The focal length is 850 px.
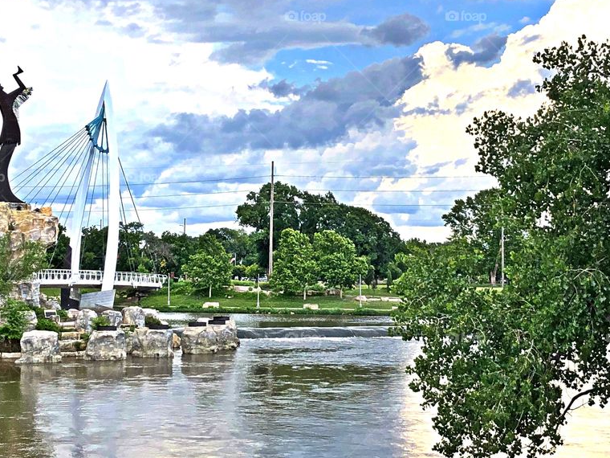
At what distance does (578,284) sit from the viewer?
879cm

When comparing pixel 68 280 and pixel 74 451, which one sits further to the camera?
pixel 68 280

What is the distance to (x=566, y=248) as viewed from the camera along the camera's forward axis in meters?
9.13

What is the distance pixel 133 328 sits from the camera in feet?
112

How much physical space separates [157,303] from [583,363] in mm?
65371

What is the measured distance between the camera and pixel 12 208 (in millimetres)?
46869

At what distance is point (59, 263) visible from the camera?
7923cm

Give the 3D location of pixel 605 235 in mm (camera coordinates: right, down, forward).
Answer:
(3262, 66, 9303)

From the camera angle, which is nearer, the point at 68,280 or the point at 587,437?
the point at 587,437

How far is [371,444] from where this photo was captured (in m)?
16.8

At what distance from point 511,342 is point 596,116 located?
8.59 ft

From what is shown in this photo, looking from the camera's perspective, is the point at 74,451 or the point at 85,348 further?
the point at 85,348

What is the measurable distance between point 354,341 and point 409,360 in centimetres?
987

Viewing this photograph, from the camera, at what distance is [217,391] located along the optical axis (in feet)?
77.4

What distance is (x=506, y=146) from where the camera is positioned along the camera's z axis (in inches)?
422

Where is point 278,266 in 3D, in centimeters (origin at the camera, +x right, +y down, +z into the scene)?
(-238, 329, 7504)

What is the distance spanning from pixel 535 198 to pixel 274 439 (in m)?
9.44

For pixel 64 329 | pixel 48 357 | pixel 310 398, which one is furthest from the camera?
pixel 64 329

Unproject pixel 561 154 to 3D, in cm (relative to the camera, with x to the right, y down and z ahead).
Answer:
(274, -79, 915)

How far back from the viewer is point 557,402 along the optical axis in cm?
926

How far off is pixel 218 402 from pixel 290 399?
194cm

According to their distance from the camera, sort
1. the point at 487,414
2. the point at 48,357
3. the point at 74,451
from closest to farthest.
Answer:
the point at 487,414
the point at 74,451
the point at 48,357

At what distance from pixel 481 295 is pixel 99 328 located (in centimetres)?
2473
